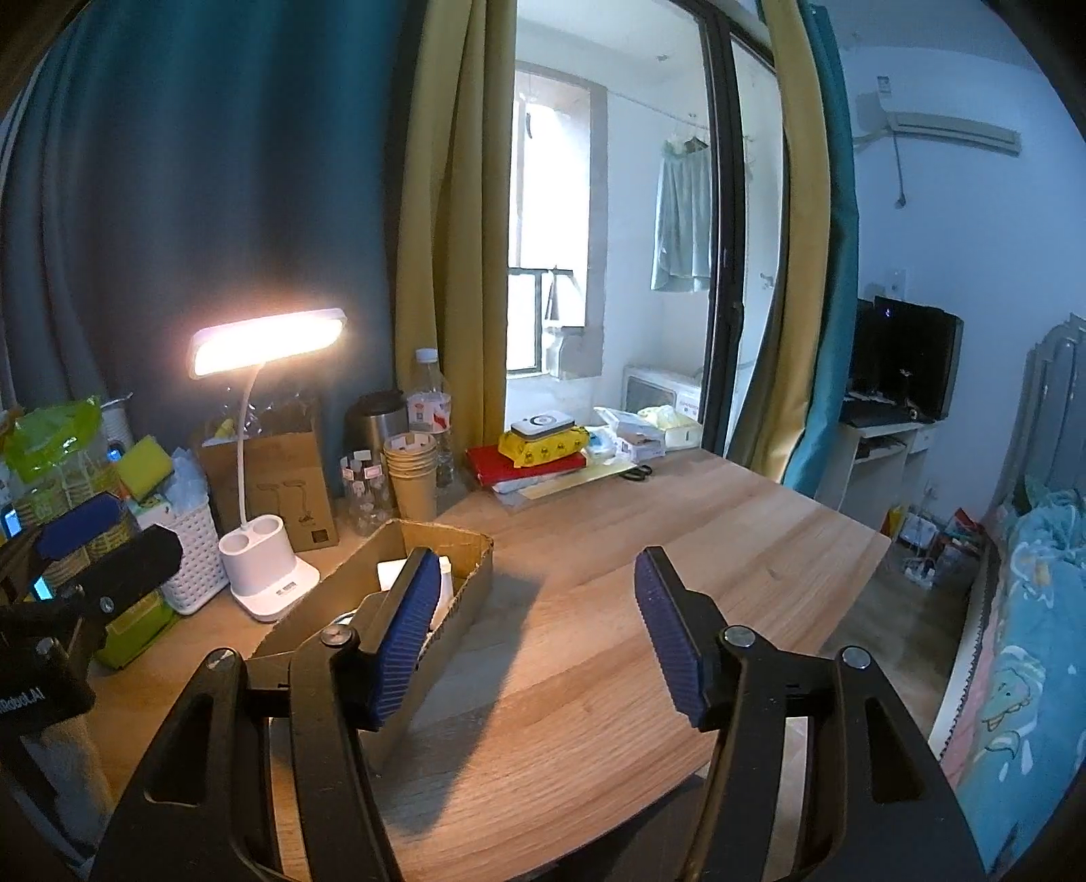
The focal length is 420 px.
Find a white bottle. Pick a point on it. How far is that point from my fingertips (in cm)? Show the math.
Where the fingertips would meet: pixel (540, 560), depth: about 12.9 cm
White bottle: pixel (427, 402), depth: about 59.0 cm
Ahead = object depth - fingertip depth = 59.0 - 12.9 = 46.1 cm
Right of the fingertips: about -15.8 cm
Down from the fingertips: about -9.7 cm
Straight-line distance = sqrt(ahead^2 + right^2 + down^2) = sqrt(46.1^2 + (-15.8)^2 + (-9.7)^2) = 49.7 cm
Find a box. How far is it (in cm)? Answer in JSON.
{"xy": [341, 592], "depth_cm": 35.9}
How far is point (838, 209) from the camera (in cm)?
81.8
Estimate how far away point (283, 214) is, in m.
0.425
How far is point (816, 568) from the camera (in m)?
0.433
